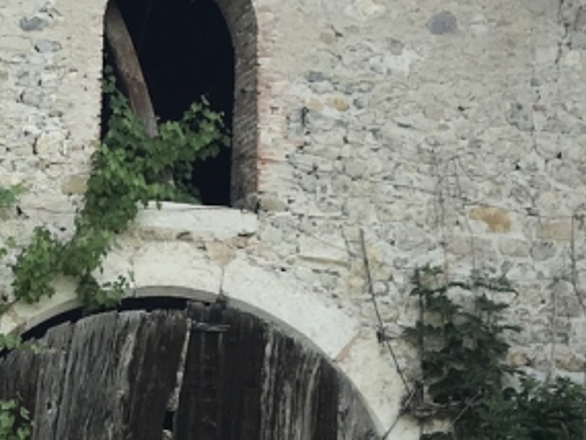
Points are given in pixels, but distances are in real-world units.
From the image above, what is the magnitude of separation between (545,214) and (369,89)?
3.43 ft

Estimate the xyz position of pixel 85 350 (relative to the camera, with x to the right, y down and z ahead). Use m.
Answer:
(-0.89, 0.56, 7.07)

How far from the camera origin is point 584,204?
828 cm

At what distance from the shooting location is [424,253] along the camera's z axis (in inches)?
311

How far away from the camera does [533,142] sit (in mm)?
8244

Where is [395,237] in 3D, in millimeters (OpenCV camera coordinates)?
(458, 81, 7841)

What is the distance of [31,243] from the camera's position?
7042 mm

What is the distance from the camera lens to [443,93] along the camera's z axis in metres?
8.11

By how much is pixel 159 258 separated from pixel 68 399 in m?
0.77

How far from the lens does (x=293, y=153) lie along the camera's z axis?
7702 millimetres

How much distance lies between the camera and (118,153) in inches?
285

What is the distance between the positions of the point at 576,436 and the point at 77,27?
284cm

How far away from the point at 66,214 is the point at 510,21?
8.19 ft

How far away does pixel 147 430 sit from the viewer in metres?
7.15

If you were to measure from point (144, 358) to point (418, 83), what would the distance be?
196 cm

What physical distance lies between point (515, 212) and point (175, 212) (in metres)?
1.71

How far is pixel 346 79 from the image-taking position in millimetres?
7897

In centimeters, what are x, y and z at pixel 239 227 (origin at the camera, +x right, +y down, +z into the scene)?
(-24, 3, 750)
